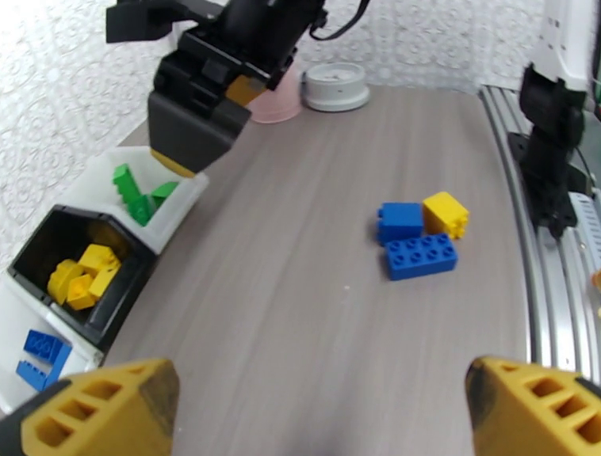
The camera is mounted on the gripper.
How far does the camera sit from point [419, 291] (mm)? 279
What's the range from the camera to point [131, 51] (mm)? 597
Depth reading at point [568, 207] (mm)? 295
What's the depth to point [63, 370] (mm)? 212
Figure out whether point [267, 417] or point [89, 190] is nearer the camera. point [267, 417]
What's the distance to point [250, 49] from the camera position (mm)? 175
